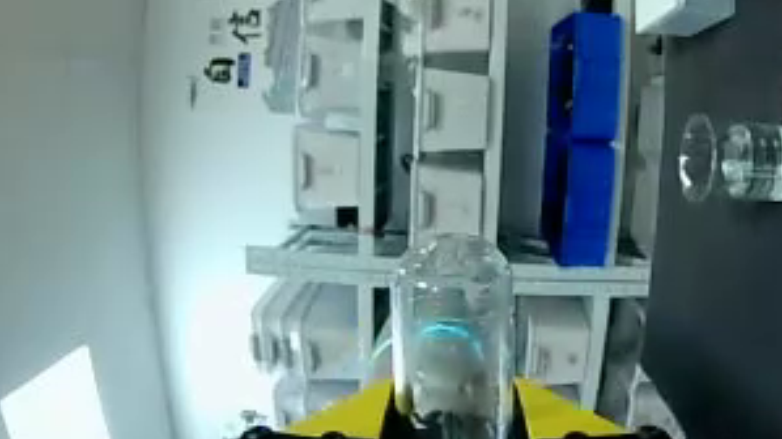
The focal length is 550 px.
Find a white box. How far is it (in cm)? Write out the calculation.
Position in the image: (451, 97)
Edge pixels: (452, 71), (452, 150)
Apparent size = 150 - 71 = 79 px
Actual size: about 24.9 cm
Depth = focal length * actual size / apparent size = 550 * 24.9 / 79 = 173.4 cm
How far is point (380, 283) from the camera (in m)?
1.886
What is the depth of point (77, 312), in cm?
191.0
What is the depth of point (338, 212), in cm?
212.1
